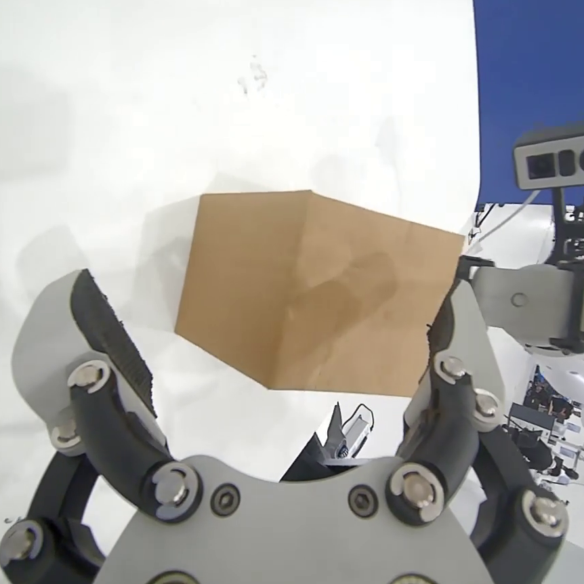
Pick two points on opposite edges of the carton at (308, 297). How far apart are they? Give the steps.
True size ~ 7.9 cm
Edges: (282, 390), (337, 200)
Apparent size = sqrt((337 - 282)**2 + (390 - 200)**2) = 198 px
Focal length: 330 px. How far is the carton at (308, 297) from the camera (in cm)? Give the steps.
Distance = focal length * true size / apparent size = 330 * 7.9 / 198 = 13.2 cm
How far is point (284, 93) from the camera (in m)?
0.207
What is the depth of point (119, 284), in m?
0.154
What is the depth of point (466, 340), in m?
0.096
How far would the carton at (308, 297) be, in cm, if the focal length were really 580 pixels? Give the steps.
Distance = focal length * true size / apparent size = 580 * 7.9 / 198 = 23.1 cm
